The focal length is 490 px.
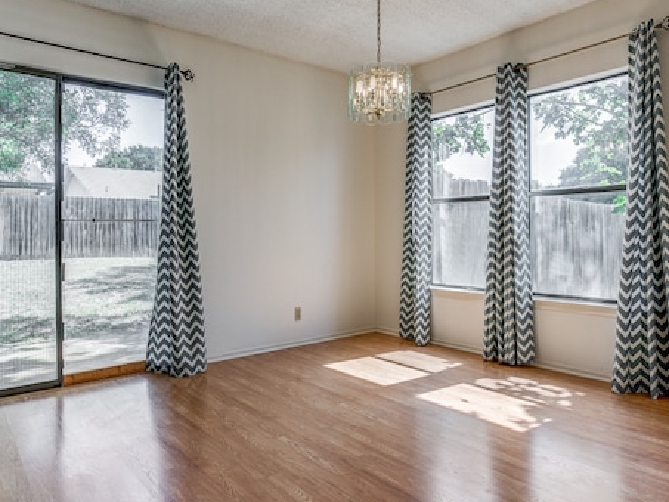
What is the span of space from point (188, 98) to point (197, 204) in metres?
0.95

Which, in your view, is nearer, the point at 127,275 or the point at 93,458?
the point at 93,458

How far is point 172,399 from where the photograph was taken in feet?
11.3

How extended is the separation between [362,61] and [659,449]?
161 inches

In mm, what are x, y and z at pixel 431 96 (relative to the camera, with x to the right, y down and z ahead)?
(1007, -1616, 5122)

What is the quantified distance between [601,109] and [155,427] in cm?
403

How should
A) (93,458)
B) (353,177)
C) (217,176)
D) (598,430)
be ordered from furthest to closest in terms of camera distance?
1. (353,177)
2. (217,176)
3. (598,430)
4. (93,458)

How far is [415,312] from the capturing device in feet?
17.0

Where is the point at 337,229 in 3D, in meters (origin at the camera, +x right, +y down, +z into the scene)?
(0.02, -0.24, 5.44)

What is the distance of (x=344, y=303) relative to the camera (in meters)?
5.54

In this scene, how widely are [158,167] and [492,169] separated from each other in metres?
2.98

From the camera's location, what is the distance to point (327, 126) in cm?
532

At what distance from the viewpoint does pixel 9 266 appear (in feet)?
11.2

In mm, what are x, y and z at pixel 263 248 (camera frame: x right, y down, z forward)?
(-708, -26, 4813)

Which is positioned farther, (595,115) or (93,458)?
(595,115)

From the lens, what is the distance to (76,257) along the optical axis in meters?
3.71

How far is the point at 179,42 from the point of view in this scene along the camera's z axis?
419 cm

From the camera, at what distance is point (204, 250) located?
438cm

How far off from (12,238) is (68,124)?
0.96 meters

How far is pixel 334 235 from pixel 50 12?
330cm

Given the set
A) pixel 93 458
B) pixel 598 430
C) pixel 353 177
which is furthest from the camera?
pixel 353 177

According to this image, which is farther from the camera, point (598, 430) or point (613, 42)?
point (613, 42)

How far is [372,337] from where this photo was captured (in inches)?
216
